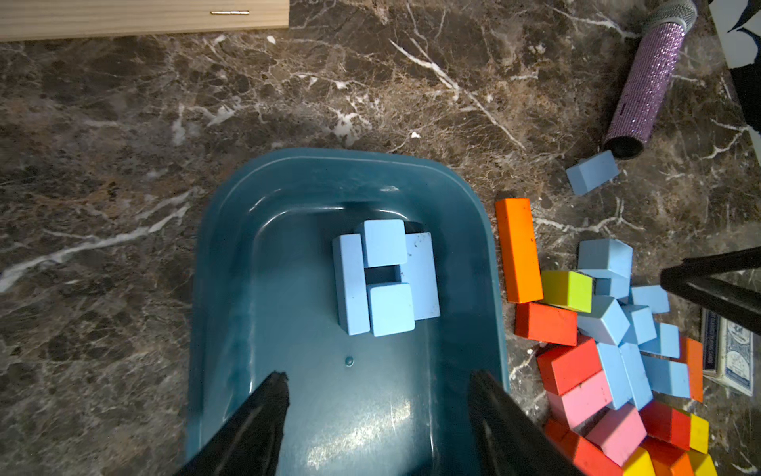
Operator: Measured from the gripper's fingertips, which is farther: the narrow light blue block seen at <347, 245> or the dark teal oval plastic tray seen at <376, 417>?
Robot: dark teal oval plastic tray
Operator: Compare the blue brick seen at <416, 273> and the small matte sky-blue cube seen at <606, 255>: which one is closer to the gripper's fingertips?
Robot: blue brick
